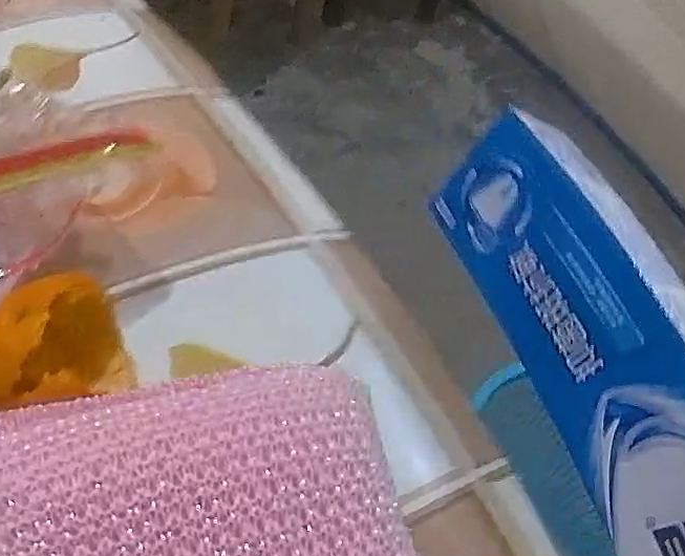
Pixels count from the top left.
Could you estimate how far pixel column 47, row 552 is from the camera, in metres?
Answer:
Roughly 0.079 m
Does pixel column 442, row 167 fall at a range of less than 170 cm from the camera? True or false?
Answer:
True
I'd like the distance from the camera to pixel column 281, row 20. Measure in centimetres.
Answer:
Roughly 133.6 cm
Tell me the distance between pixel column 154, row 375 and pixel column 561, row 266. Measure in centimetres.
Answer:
Roughly 11.8 cm
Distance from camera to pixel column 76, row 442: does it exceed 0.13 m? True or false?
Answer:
False
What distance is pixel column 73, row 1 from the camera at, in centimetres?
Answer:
Roughly 31.2 cm
